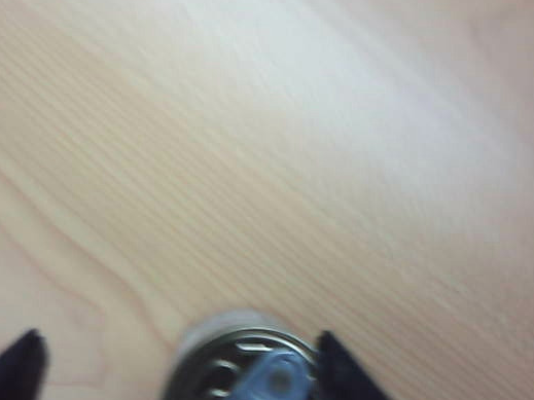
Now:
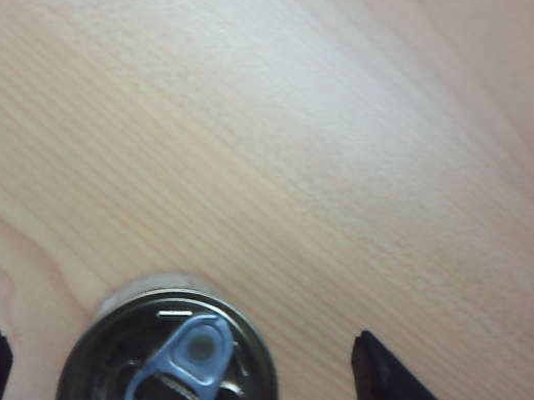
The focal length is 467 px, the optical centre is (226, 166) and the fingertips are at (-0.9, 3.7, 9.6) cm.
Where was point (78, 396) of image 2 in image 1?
out of view
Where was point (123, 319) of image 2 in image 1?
[207, 353]
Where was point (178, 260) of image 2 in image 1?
[249, 296]
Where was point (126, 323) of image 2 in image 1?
[209, 357]
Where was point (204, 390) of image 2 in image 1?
out of view
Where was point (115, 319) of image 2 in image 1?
[202, 354]
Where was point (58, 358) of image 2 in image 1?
[149, 389]
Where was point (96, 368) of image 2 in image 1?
[186, 399]
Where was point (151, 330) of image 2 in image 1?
[229, 362]
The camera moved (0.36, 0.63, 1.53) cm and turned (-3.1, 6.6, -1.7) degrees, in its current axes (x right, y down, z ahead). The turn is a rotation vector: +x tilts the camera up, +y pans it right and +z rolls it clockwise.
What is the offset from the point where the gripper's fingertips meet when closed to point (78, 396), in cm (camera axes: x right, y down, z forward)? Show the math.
Same point in image 1: out of view, so can't triangulate
Depth ≈ 11.0 cm
Right of the camera = (x - centre x) × depth / focal length = (78 - 226) × 11.0 / 467 = -3.5 cm
Down from the camera = (y - centre y) × depth / focal length = (396 - 166) × 11.0 / 467 = 5.4 cm
Offset = (right, down, depth) - fingertips = (-3.5, 5.4, 11.0) - (-0.9, 3.7, 9.6) = (-2.6, 1.7, 1.4) cm
Is that point where the fingertips would close? no
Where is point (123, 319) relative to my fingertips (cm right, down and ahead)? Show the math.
Same point in image 1: (207, 353)
Lens distortion: small
Corrected for the turn = (207, 353) rotated by (3.1, -6.6, 1.7) degrees = (148, 325)
Shift in x = 148 - 123 = 25 px
Pixels from centre = 148 - 226 = -78 px
Depth = (focal length × move right - pixels from centre × move ahead) / shift = (467 × 0.36 - (-78) × 1.53) / 25 = (168.12 - (-119.34)) / 25 = 287.46 / 25 = 11.5 cm
Right of the camera = (x - centre x) × depth / focal length = (123 - 226) × 11.5 / 467 = -2.5 cm
Down from the camera = (y - centre y) × depth / focal length = (319 - 166) × 11.5 / 467 = 3.8 cm
Offset = (right, down, depth) - fingertips = (-2.5, 3.8, 11.5) - (-0.9, 3.7, 9.6) = (-1.6, 0.1, 1.9) cm
Is that point where the fingertips would close? no
